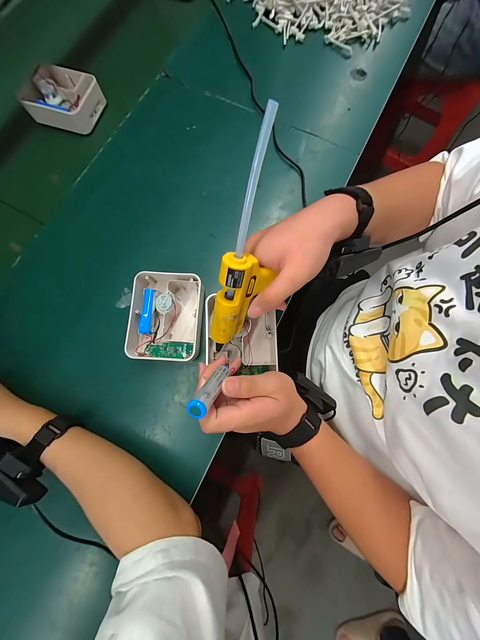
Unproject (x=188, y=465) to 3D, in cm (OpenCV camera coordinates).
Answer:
(-7.6, 21.6, 33.8)

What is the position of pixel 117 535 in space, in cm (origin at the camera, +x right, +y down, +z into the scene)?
(-12.9, 22.7, 23.8)

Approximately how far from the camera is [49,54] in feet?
1.999

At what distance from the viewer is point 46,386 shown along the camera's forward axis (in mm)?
330

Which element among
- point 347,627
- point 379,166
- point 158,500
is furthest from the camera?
point 379,166

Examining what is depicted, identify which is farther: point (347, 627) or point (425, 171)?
point (347, 627)

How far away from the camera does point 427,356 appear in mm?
241

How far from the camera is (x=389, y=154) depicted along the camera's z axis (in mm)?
1121

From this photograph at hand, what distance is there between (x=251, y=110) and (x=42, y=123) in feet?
1.360

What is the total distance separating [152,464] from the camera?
0.319m

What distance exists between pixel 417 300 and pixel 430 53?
3.530 ft

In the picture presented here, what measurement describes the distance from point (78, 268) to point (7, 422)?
255 millimetres

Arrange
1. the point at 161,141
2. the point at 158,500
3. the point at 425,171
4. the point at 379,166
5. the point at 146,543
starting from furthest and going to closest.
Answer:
the point at 379,166 → the point at 161,141 → the point at 425,171 → the point at 158,500 → the point at 146,543

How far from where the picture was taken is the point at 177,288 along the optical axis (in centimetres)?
36.7

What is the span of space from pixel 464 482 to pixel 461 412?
0.053 metres

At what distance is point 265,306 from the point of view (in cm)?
25.2

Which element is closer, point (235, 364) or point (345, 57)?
point (235, 364)

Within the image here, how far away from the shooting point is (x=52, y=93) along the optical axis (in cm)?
43.1

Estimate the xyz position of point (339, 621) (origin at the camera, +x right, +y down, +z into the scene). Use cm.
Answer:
(38.1, 115.3, 87.0)

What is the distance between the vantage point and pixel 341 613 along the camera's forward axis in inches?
34.81

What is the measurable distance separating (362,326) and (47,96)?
28.35 inches

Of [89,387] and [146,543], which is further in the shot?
[89,387]

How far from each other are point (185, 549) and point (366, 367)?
0.313 m
